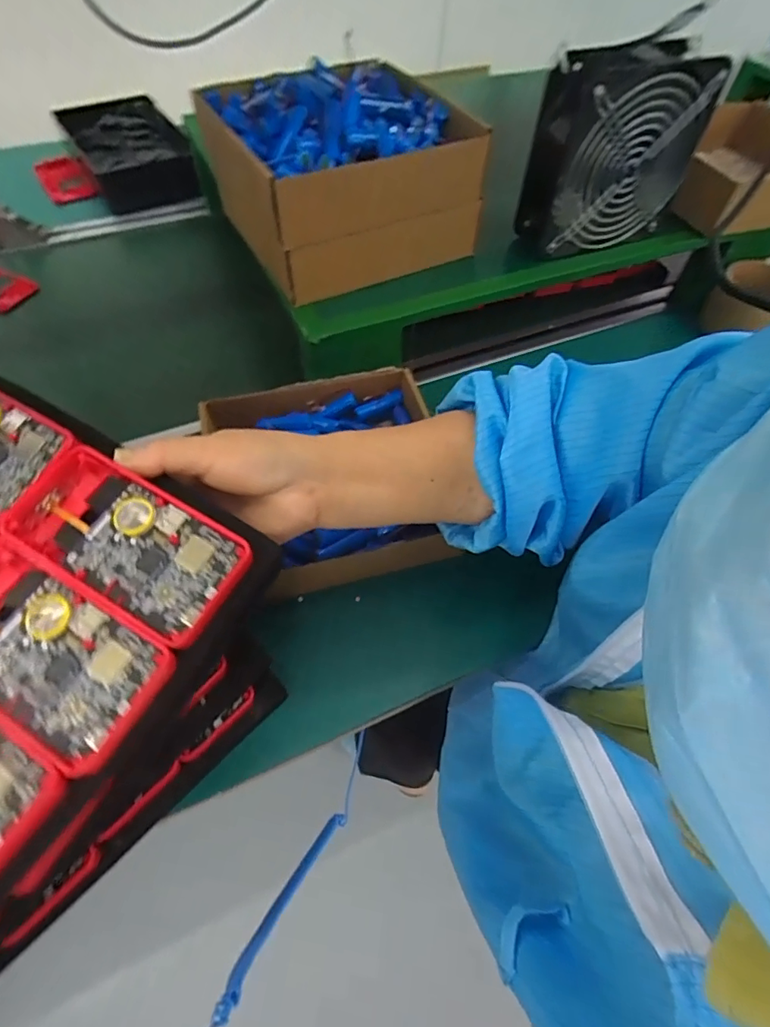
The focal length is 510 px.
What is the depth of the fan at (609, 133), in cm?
47.7
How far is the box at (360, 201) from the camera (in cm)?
47.9
